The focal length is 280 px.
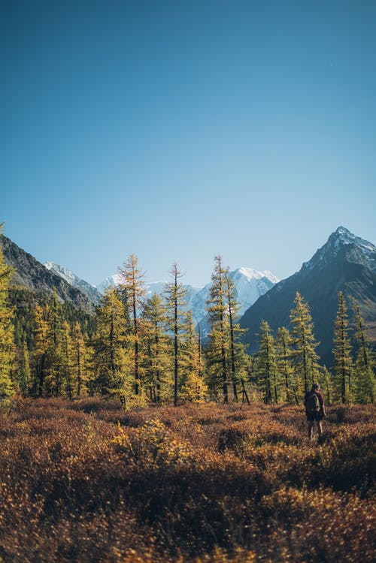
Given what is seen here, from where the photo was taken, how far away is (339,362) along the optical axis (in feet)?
102

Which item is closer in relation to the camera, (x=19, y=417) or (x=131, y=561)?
(x=131, y=561)

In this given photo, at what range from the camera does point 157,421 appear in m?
6.64

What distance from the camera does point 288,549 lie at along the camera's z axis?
10.4ft

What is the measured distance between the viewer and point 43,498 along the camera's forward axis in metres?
4.40

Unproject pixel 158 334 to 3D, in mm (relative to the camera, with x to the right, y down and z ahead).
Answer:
(-2927, 5224, 27203)

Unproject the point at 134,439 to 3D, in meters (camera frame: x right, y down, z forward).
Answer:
(-1.20, 3.54, 6.17)

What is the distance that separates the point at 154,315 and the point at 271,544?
24130mm

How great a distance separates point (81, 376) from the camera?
3469 cm

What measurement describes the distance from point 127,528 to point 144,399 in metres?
17.5

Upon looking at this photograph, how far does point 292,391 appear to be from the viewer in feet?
113

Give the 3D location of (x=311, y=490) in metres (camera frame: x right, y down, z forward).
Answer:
(2.13, 3.61, 4.76)

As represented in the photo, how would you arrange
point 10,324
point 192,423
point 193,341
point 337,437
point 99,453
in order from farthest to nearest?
point 193,341, point 10,324, point 192,423, point 337,437, point 99,453

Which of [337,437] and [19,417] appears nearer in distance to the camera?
[337,437]

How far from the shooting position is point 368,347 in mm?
33750

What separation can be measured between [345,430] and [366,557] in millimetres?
6546

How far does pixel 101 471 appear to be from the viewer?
516cm

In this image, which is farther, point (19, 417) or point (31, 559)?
point (19, 417)

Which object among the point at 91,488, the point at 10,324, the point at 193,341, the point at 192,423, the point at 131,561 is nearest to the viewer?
the point at 131,561

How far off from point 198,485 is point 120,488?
1.31 meters

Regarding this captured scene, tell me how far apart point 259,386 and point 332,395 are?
20825 mm

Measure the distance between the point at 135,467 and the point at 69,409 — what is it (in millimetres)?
12933

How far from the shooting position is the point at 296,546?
3146 millimetres
